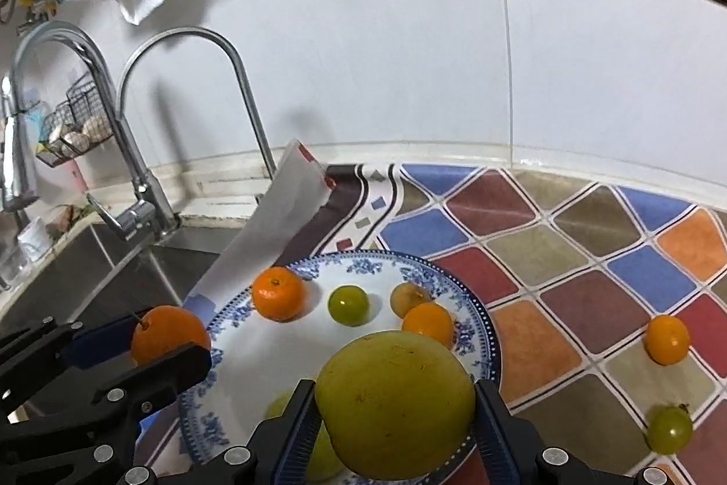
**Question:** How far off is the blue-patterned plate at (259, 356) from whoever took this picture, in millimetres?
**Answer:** Roughly 243mm

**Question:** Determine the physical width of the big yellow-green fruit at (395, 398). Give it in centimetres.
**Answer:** Roughly 4.4cm

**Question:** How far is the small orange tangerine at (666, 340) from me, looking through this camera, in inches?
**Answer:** Roughly 7.1in

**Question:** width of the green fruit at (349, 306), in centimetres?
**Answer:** Roughly 2.9cm

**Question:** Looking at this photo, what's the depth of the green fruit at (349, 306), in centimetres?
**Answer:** Roughly 24.5cm

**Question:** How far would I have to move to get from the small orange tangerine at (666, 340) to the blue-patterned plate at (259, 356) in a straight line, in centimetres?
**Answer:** Roughly 27.9cm

